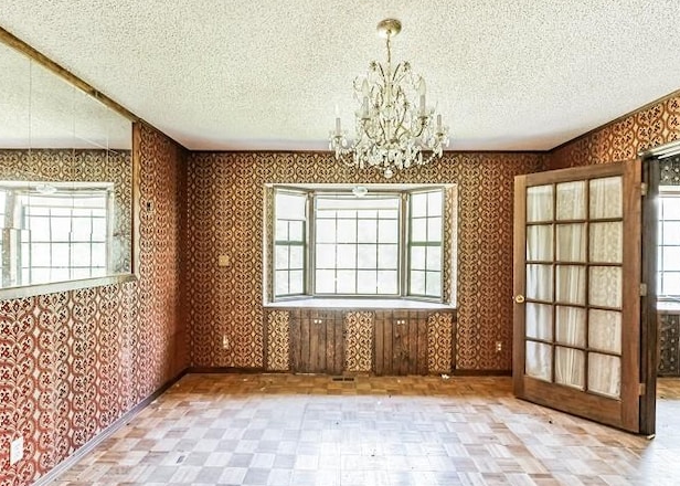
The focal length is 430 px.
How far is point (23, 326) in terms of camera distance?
2.39 m

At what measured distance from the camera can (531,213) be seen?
4.06 meters

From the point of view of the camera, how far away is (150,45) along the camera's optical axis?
2.32 m

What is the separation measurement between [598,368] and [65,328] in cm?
402

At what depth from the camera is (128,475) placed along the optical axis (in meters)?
2.71

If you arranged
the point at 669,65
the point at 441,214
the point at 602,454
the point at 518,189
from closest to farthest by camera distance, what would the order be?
the point at 669,65 → the point at 602,454 → the point at 518,189 → the point at 441,214

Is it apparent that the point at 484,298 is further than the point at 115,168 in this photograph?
Yes

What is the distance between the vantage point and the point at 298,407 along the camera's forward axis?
3.86 meters

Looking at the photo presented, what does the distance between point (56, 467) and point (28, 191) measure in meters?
1.71

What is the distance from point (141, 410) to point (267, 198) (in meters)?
2.51

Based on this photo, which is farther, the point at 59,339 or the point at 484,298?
the point at 484,298

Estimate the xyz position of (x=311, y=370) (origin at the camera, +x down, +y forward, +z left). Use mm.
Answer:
(1453, 4874, 320)

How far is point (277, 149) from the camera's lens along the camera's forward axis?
4772 mm

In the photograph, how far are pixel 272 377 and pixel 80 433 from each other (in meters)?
2.09

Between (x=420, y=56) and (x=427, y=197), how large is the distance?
114 inches

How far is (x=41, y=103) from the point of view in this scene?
2.61 m

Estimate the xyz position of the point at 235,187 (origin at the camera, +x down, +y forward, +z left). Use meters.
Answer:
(-0.64, 4.86, 1.19)

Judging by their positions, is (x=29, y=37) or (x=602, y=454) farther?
(x=602, y=454)

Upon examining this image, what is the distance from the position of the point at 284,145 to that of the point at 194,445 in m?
2.94

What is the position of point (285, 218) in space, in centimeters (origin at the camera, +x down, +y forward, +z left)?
(-30, 516, 66)

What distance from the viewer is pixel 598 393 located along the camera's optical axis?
3.52m

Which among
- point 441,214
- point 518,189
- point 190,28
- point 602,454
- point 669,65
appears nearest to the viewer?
point 190,28

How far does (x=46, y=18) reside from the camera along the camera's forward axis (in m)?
2.05
